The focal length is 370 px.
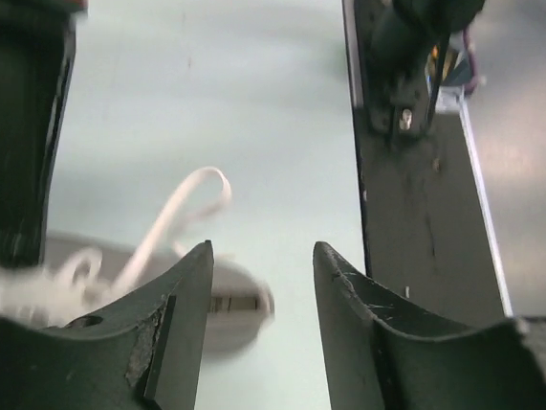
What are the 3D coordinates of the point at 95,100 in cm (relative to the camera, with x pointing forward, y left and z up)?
(33.0, 15.9, 9.4)

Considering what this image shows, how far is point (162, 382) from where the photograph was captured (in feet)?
0.254

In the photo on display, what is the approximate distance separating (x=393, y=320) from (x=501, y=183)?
1.210 ft

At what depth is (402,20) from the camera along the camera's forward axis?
343mm

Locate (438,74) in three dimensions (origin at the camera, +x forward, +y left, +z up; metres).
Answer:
(0.365, -0.161, 0.127)

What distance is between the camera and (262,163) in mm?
338

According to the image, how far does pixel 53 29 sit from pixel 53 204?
0.224m

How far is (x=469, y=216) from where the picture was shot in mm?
353

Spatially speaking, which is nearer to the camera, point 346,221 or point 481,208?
point 346,221

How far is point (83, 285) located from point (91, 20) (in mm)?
287

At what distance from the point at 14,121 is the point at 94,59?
279mm

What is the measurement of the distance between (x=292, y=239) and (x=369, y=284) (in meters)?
0.215

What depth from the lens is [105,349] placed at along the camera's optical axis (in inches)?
2.00

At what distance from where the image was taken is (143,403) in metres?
0.068

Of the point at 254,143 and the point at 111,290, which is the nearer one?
the point at 111,290

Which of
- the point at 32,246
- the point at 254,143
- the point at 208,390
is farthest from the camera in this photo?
the point at 254,143

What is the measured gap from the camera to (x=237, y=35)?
1.279ft

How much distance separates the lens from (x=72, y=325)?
2.78 inches

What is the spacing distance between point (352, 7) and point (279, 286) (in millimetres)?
339

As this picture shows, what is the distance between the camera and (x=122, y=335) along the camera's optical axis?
60 mm

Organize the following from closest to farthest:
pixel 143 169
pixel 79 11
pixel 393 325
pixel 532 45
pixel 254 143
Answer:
pixel 393 325 < pixel 79 11 < pixel 143 169 < pixel 254 143 < pixel 532 45

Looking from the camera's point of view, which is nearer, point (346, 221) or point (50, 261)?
point (50, 261)

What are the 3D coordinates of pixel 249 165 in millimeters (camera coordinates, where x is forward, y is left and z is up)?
(335, 21, 35)
